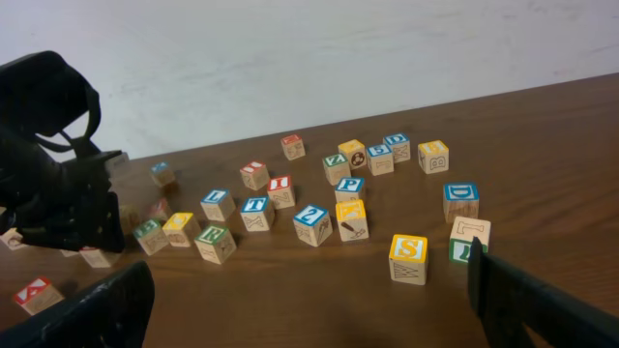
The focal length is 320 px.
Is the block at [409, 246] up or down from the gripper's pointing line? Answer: In gripper coordinates, the vertical direction toward the block at [409, 246] is down.
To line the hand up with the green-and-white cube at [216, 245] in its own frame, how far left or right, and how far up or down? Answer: To line the gripper up with the green-and-white cube at [216, 245] in its own frame, it should move 10.0 cm left and 14.2 cm down.
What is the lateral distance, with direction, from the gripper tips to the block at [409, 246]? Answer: Centering the tool tip on the block at [409, 246] calls for a sideways translation of 9.0 cm right.
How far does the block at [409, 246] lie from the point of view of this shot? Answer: Relative to the camera, the block at [409, 246] sits at a depth of 27.8 cm.
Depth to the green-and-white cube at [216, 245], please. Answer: Seen from the camera, the green-and-white cube at [216, 245] lies at a depth of 34.1 cm.
